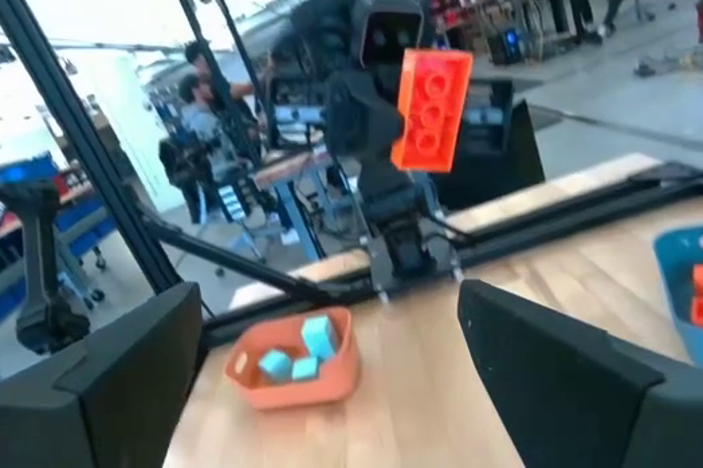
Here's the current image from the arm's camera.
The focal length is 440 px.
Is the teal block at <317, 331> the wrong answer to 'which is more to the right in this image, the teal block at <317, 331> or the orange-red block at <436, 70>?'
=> Yes
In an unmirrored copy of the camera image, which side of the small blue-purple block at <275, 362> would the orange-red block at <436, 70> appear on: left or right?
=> Right
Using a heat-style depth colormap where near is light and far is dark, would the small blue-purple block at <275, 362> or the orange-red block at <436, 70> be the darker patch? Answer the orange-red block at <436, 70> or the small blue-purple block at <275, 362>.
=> The small blue-purple block
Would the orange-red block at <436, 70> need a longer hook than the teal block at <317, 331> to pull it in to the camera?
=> No
